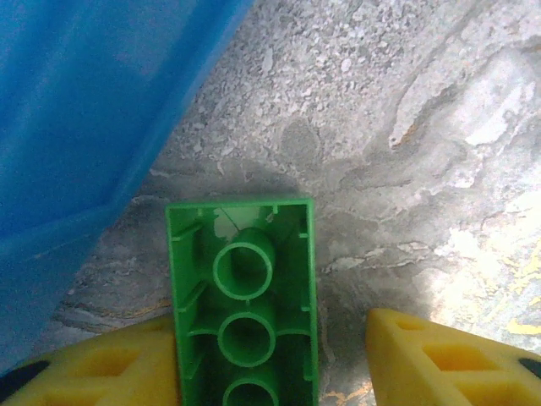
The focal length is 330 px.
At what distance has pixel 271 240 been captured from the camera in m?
0.087

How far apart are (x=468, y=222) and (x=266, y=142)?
0.192ft

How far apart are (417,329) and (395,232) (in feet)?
0.084

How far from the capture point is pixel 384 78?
86mm

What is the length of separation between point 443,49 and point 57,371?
0.366 feet

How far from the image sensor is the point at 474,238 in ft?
0.292

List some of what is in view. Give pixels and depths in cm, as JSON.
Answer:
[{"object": "bin", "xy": [68, 127], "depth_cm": 4.5}, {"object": "stray green lego", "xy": [243, 296], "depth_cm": 7.5}]

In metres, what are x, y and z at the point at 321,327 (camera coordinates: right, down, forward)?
(0.014, 0.036, 0.095)

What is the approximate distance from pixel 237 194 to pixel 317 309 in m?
0.040

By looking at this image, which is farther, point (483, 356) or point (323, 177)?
point (323, 177)

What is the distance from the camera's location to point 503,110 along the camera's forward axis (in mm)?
85

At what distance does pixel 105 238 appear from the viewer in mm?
97

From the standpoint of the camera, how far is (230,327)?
82 mm

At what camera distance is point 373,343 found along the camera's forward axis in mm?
86

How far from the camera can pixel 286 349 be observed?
0.283 feet

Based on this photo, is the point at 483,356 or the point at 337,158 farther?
the point at 337,158

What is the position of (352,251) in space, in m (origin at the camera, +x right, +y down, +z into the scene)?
(0.022, 0.013, 0.092)
